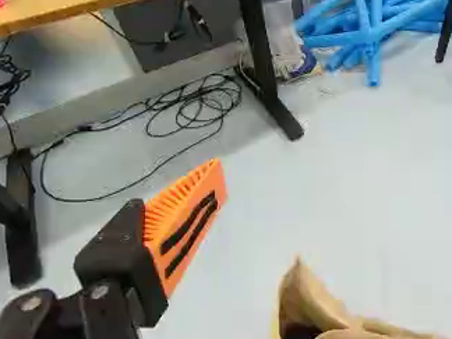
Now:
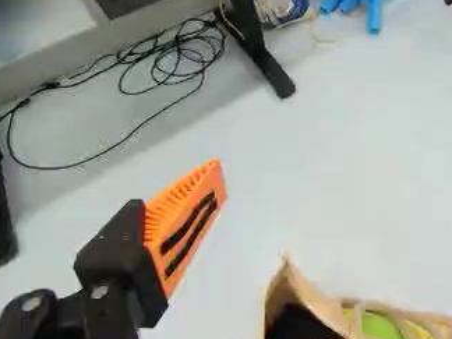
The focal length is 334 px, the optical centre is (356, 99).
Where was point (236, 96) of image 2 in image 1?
[250, 139]
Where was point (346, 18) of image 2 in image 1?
[349, 74]
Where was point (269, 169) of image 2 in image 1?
[278, 202]
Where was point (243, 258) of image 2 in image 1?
[252, 282]
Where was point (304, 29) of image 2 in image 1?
[312, 83]
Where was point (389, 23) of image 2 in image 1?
[387, 78]
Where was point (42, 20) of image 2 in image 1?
[88, 70]
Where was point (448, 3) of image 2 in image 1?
[438, 62]
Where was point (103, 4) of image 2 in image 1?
[142, 60]
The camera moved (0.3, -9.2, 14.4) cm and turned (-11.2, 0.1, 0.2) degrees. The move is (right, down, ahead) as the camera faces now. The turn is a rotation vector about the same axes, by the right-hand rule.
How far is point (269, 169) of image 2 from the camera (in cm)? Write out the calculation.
Match in image 1: (278, 202)
Lens distortion: small
Corrected for the turn = (278, 202) rotated by (11.2, -0.1, -0.2) degrees = (281, 134)
Disparity in y = 134 - 169 = -35 px
Pixels from centre = 134 - 99 = 35 px
Depth = (focal length * move down - pixels from centre * move ahead) / disparity = (334 * (-9.2) - 35 * 14.4) / (-35) = (-3072.8 - 504) / (-35) = -3576.8 / (-35) = 102.2 cm
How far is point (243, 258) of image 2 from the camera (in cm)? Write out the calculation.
Match in image 1: (252, 282)
Lens distortion: small
Corrected for the turn = (252, 282) rotated by (11.2, -0.1, -0.2) degrees = (260, 205)
Disparity in y = 205 - 258 = -53 px
Pixels from centre = 205 - 99 = 106 px
Depth = (focal length * move down - pixels from centre * move ahead) / disparity = (334 * (-9.2) - 106 * 14.4) / (-53) = (-3072.8 - 1526.4) / (-53) = -4599.2 / (-53) = 86.8 cm
